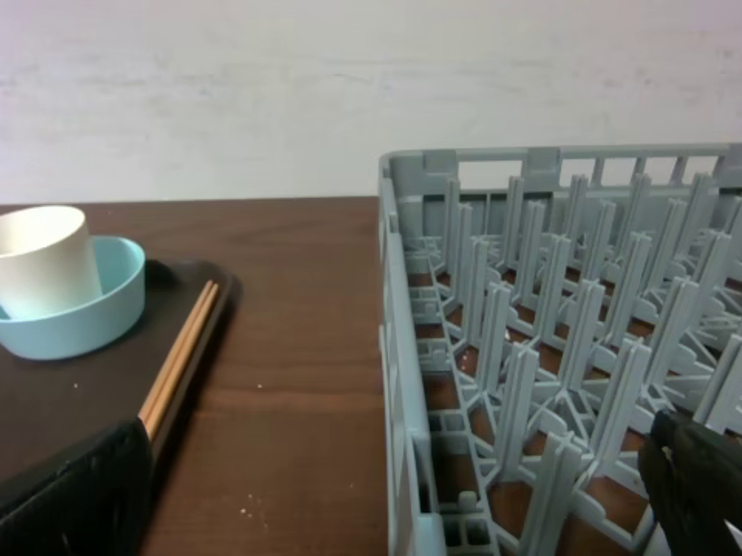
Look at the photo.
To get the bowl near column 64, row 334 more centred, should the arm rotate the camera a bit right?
no
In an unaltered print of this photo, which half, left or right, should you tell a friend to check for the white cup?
left
